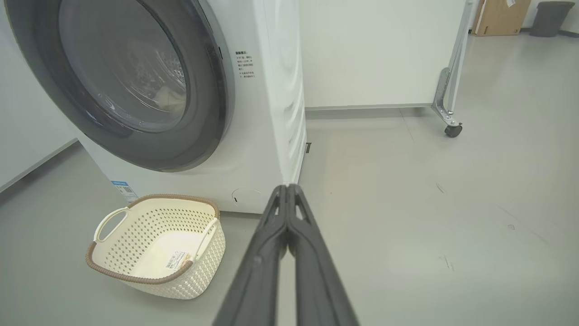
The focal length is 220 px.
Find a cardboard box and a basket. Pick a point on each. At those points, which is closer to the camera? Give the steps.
Cardboard box: at (501, 14), depth ≈ 211.6 cm
Basket: at (159, 251), depth ≈ 63.3 cm
Compare the depths: 63.3 < 211.6
Answer: basket
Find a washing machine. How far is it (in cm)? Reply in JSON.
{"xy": [192, 82], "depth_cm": 41.5}
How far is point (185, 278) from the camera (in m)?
0.437
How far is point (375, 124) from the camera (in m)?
1.060
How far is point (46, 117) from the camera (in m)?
1.033
